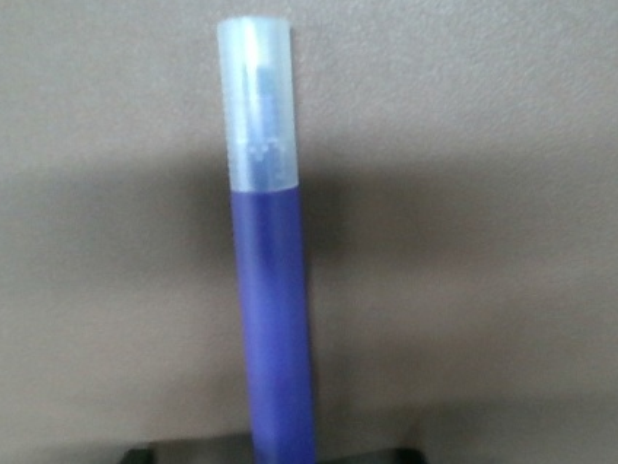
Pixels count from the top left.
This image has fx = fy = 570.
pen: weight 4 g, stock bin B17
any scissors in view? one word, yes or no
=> No
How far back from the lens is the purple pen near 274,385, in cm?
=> Approximately 13.2cm.
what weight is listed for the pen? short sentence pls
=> The pen's listed weight is 4 g.
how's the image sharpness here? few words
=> Soft and a bit blurry
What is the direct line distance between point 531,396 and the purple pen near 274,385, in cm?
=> Around 6.4cm.
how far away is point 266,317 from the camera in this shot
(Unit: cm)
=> Point 266,317 sits about 12.9cm away.
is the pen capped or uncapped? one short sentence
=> The pen is capped.
